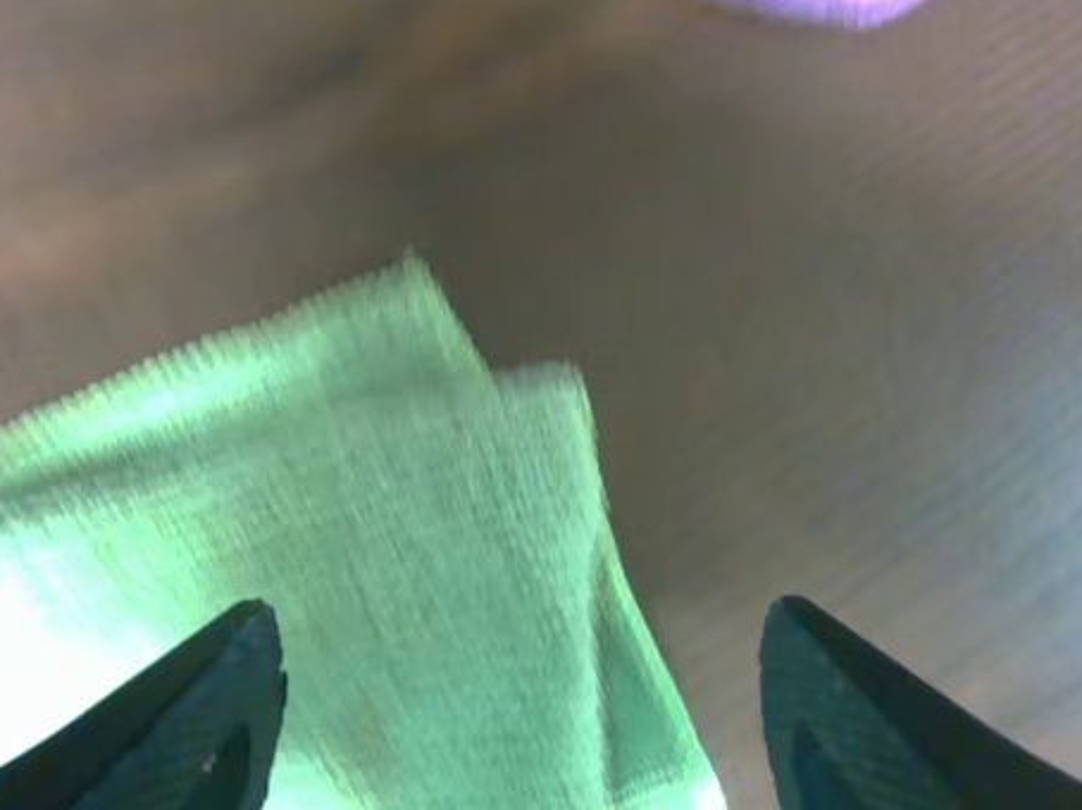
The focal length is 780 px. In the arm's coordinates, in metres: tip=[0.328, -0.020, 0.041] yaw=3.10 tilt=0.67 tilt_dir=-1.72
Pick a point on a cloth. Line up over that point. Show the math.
Cloth: at (308, 468)
Spot straight below the gripper: (485, 630)
Error right in the picture ≈ -0.034 m
Error up in the picture ≈ 0.030 m
Picture right, in the arm's axes = (cos(yaw), sin(yaw)) = (cos(3.10), sin(3.10)) = (-0.999, 0.042)
Picture up, in the arm's axes = (-sin(yaw), cos(yaw)) = (-0.042, -0.999)
Move = error right × picture right + error up × picture up = -0.034 × (-0.999, 0.042) + 0.030 × (-0.042, -0.999) = (0.033, -0.031) m
New position = tip + move = (0.328, -0.020) + (0.033, -0.031) = (0.361, -0.051) m
Length of the move = √(0.033² + (-0.031)²) = 0.045 m
Lined up to begin with (within 0.02 m)? 0.045 ≥ 0.02, so no
